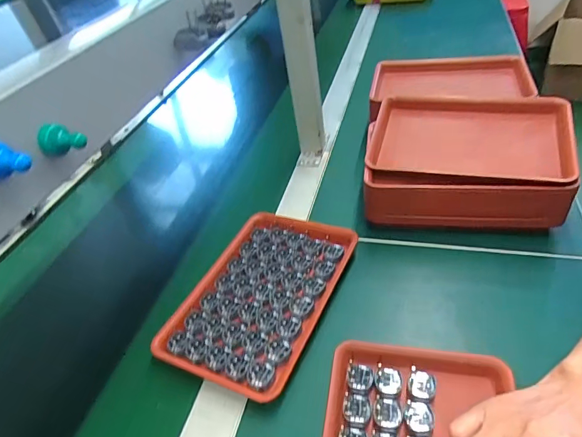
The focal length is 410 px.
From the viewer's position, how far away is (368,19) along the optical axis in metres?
1.108

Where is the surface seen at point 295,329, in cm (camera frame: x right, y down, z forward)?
(0.5, 11.9, 43.7)

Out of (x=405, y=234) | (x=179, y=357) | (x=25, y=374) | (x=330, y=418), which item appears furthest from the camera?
(x=25, y=374)

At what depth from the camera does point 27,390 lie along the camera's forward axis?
0.850 meters

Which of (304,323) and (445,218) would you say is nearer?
(304,323)

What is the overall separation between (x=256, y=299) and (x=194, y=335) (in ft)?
0.257

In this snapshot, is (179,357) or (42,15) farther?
(42,15)

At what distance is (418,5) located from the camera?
1254mm

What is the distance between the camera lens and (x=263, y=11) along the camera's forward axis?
1.179 m

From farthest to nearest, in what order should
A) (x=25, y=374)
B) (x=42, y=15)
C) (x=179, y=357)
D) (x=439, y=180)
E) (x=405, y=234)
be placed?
(x=25, y=374), (x=42, y=15), (x=405, y=234), (x=439, y=180), (x=179, y=357)

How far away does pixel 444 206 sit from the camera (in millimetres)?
497

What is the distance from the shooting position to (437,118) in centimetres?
59.1

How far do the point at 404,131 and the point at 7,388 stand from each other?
91.1 cm

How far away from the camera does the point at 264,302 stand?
0.469m

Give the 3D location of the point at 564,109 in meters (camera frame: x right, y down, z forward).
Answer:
(0.353, -0.140, 0.528)

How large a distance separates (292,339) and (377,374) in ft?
0.307

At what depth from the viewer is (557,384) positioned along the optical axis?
1.058ft

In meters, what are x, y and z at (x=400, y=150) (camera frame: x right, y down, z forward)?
(0.162, -0.101, 0.608)

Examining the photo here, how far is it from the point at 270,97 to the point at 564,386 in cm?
150.0

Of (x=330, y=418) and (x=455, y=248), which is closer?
(x=330, y=418)

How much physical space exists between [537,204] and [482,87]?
34.0 cm

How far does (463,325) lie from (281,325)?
191mm

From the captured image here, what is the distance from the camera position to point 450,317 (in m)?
0.437
